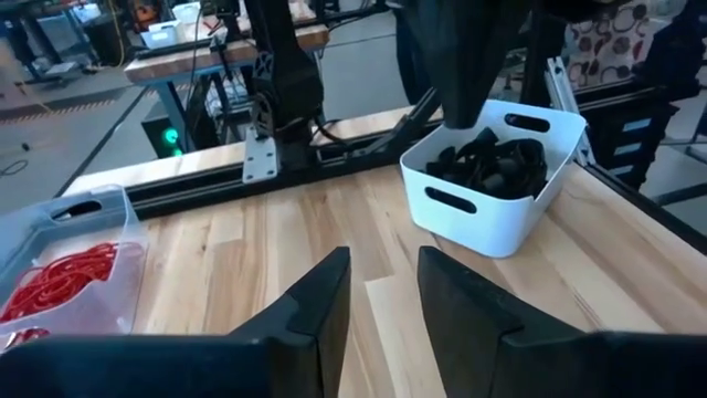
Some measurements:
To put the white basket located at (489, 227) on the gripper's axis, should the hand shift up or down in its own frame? Down
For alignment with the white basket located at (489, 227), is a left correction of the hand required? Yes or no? No
